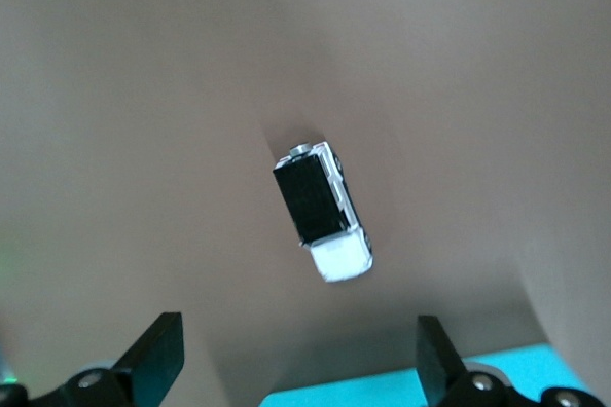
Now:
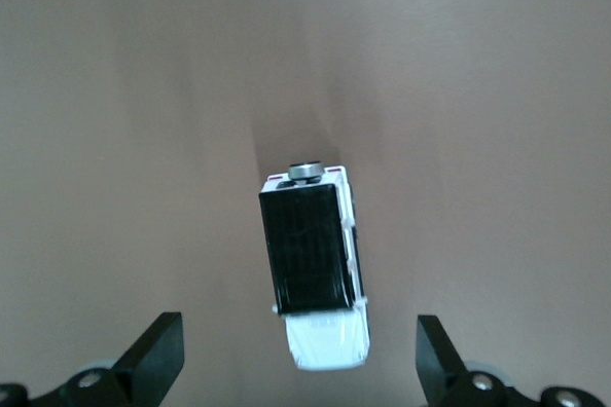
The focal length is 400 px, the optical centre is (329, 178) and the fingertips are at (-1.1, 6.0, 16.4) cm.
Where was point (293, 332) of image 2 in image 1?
[317, 257]
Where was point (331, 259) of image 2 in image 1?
[326, 201]
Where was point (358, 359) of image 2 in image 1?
[365, 267]
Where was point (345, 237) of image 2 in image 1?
[333, 187]
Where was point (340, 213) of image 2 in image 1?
[326, 171]
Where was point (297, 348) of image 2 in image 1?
[323, 268]
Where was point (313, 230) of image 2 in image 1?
[310, 185]
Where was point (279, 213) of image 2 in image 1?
[287, 180]
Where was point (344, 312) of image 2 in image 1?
[345, 235]
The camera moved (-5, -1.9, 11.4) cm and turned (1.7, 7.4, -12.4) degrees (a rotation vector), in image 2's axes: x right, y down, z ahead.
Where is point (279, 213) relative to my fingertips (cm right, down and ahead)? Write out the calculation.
Same point in image 1: (287, 180)
Lens distortion: small
Without the rotation = (287, 180) rotated by (-1.7, -7.4, 12.4) degrees = (233, 177)
Shift in x = 233 − 279 = -46 px
Pixels from centre = 233 − 329 = -96 px
Depth = (focal length × move right − pixels from centre × move ahead) / shift = (400 × (-5) − (-96) × 11.4) / (-46) = (-2000 − (-1094.4)) / (-46) = -905.6 / (-46) = 19.7 cm
Right of the camera = (x − centre x) × depth / focal length = (279 − 329) × 19.7 / 400 = -2.5 cm
Down from the camera = (y − centre y) × depth / focal length = (213 − 178) × 19.7 / 400 = 1.7 cm
Offset = (right, down, depth) − fingertips = (-2.5, 1.7, 19.7) − (-1.1, 6.0, 16.4) = (-1.4, -4.3, 3.3) cm
Between the fingers? no
